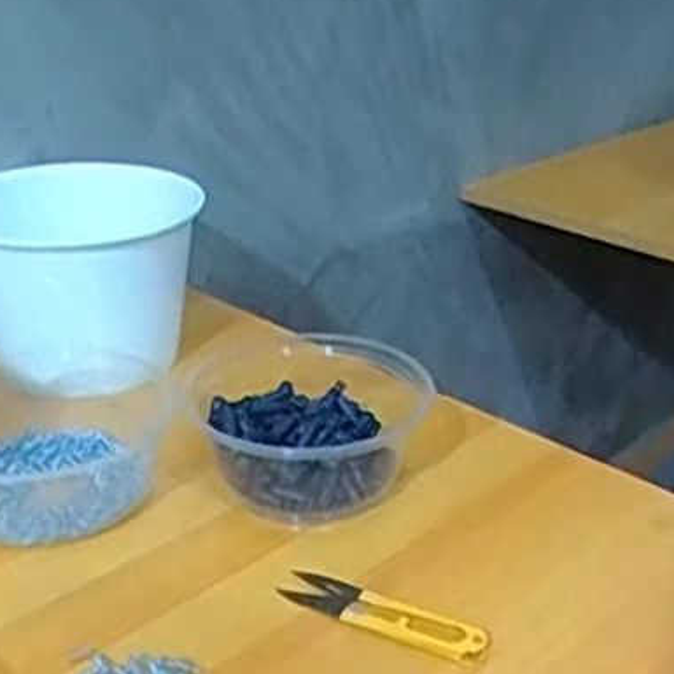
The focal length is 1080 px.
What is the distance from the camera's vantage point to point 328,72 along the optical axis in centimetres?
85.3

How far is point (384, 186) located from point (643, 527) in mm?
480

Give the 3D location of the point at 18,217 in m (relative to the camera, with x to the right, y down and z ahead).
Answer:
(-0.184, -0.069, 0.641)

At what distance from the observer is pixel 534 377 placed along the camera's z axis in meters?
1.193

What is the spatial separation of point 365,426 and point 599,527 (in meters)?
0.139

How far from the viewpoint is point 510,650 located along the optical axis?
1.525ft

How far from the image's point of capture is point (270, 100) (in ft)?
2.739

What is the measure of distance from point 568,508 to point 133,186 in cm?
32.3

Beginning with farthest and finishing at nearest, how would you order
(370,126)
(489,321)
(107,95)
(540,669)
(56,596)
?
1. (489,321)
2. (370,126)
3. (107,95)
4. (56,596)
5. (540,669)

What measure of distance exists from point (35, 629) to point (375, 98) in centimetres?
55.1

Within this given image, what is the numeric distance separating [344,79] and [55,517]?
18.15 inches

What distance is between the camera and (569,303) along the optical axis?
1.159m

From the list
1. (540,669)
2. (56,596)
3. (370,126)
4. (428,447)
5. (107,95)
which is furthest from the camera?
(370,126)

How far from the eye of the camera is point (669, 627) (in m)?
0.477

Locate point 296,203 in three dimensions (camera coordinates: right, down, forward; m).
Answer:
(-0.032, -0.107, 0.878)

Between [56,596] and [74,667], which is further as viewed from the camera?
[56,596]

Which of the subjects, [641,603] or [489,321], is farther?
[489,321]

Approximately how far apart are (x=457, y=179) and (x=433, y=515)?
1.651 feet

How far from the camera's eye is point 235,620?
0.487 metres

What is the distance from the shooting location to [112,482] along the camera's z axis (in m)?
0.569

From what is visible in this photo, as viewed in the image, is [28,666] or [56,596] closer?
[28,666]

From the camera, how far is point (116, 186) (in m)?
0.663

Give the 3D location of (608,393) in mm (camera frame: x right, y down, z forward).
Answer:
(326, 67, 1281)
